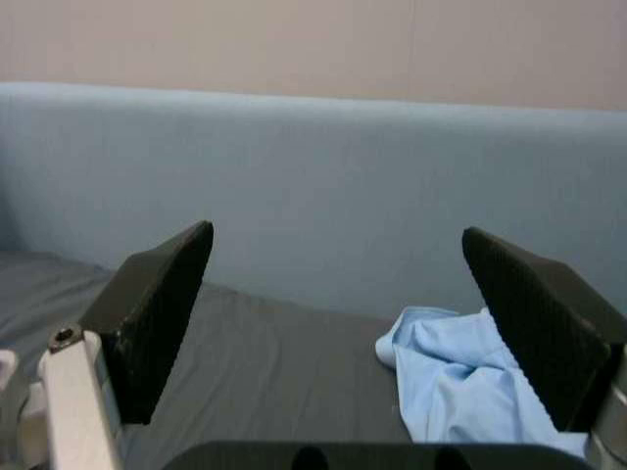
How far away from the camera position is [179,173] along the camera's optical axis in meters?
0.790

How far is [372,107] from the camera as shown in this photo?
706 millimetres

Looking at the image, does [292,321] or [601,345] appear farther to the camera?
[292,321]

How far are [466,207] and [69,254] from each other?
1061 millimetres

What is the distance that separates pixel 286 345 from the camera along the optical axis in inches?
22.53

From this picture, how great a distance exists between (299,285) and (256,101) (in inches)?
13.54

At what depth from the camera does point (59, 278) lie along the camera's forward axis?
743 mm

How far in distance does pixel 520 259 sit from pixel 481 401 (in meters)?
0.329

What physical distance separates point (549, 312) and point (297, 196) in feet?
2.227

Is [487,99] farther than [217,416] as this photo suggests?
Yes

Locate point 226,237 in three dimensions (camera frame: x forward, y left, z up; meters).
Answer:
(0.803, 0.214, 0.000)

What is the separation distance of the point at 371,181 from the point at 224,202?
0.358 meters

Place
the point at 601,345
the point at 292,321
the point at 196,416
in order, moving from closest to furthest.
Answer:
the point at 601,345, the point at 196,416, the point at 292,321

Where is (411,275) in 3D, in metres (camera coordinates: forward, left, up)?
(0.724, -0.229, -0.066)

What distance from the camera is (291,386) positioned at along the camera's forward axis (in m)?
0.482

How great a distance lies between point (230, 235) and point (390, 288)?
15.82 inches

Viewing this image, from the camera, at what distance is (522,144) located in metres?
0.643

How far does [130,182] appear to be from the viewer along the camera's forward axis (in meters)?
0.818

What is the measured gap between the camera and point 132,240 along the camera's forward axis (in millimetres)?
857

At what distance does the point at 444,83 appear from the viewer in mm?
746

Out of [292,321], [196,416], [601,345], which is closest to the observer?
[601,345]

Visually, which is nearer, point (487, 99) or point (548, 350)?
point (548, 350)

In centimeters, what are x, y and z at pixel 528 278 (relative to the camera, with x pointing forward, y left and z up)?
(9.2, -6.3, -0.9)
